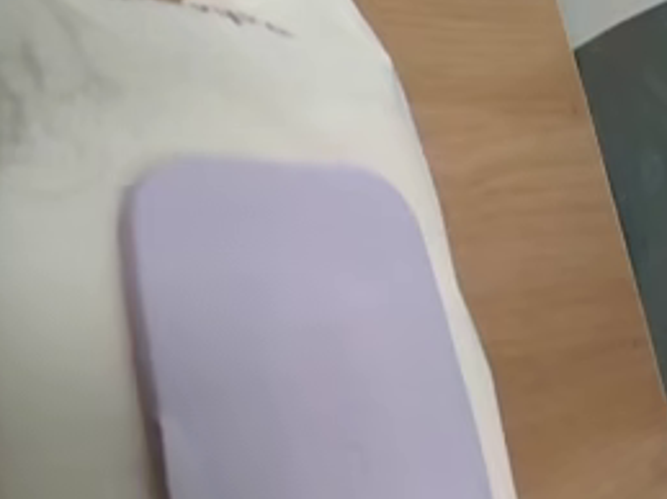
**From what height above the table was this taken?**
It's 20.2cm up.

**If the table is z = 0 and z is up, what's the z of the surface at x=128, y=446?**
It's 7.1cm up.

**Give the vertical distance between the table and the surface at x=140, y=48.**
Its height is 6.6cm.

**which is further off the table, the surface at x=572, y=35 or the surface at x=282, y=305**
It's the surface at x=282, y=305.

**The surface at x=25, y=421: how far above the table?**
Its height is 6.5cm.

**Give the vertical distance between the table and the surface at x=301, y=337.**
It's 7.5cm up.

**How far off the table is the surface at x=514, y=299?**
It's 0.0cm up.

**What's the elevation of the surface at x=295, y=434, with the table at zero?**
Its height is 7.6cm.

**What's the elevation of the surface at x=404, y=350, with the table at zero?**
Its height is 7.5cm.

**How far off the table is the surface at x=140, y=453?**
It's 7.1cm up.

